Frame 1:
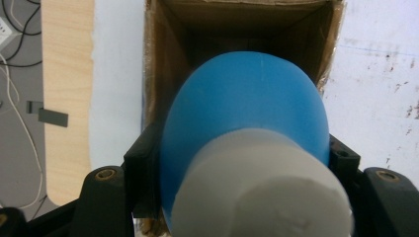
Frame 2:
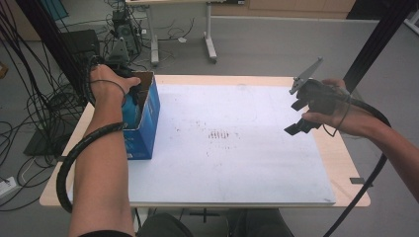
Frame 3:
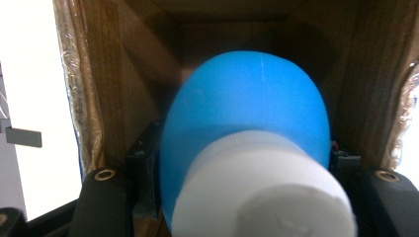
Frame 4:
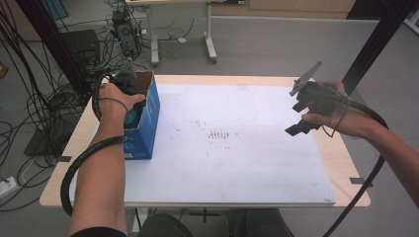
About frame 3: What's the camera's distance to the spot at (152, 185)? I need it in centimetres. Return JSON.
{"answer_cm": 7.8}
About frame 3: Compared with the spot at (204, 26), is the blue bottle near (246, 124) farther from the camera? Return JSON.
{"answer": false}
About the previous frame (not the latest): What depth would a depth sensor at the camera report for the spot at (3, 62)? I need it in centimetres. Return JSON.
{"answer_cm": 25.0}
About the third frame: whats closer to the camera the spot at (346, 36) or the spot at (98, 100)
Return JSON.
{"answer": "spot at (98, 100)"}
